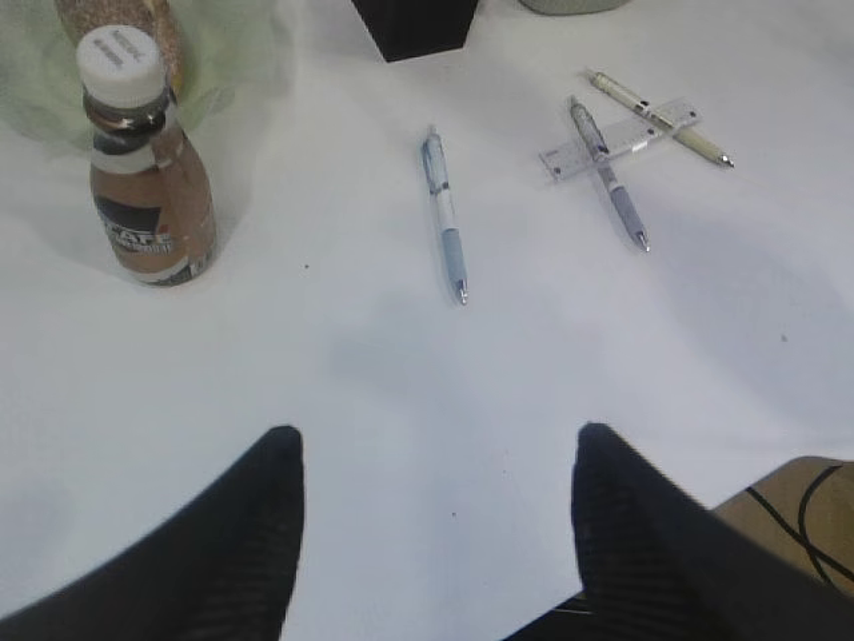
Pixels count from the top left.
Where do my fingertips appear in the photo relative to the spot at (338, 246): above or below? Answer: below
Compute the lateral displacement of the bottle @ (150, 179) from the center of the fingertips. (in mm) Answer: left 135 mm
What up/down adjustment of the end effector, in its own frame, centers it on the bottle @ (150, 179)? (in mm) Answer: up 13 mm
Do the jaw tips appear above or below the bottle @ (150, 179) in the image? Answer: below
